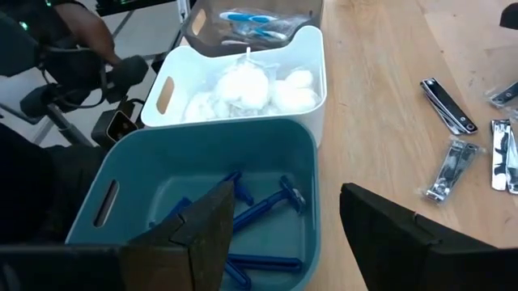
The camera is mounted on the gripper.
Q1. how far do the fingers have to go forward to get to the silver nail clipper at (461, 125)
Round it.
A1. 7 inches

Q2. Should you shift left or right to be lined up with the silver nail clipper at (461, 125)?
A2. right

Q3. Looking down from my wrist, is the teal tray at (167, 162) off to my left? Write 1 for yes and 0 for no.
A3. 1

Q4. If the hand keeps moving straight where it points, how far until the fingertips are level with the teal tray? Round it.
A4. 7 inches

